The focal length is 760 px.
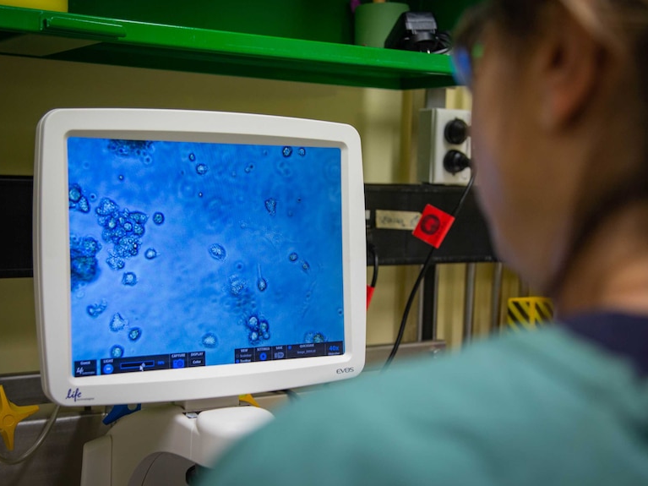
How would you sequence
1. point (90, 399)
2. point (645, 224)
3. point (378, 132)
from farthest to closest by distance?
point (378, 132) → point (90, 399) → point (645, 224)

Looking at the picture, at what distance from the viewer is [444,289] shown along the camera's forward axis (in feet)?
5.46

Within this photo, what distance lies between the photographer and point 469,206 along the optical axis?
158cm

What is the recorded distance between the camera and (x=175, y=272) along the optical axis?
3.04ft

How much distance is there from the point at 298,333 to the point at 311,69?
1.73 feet

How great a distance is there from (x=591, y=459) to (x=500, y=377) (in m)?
0.05

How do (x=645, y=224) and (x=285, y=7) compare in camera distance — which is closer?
(x=645, y=224)

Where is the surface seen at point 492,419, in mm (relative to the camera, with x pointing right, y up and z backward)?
(73, -76, -331)

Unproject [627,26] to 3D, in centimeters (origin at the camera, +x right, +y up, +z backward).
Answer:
(16, 11, -40)

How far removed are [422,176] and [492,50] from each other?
107 cm

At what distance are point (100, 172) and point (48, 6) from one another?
0.84ft

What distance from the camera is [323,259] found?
103cm

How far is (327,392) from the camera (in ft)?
1.22

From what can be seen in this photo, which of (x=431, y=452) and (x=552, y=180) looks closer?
(x=431, y=452)

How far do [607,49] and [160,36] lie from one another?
0.72 meters

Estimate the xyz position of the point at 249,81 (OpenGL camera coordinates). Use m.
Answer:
(-0.14, 0.30, -1.42)

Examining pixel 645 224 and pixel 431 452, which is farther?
pixel 645 224

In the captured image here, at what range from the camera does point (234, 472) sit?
1.19 feet

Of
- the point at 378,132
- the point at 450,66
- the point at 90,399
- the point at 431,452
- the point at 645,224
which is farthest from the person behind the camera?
the point at 378,132

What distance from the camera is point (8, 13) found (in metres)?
0.90

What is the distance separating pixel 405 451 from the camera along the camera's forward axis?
33cm

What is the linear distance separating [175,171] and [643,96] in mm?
631

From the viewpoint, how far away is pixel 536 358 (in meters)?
0.35
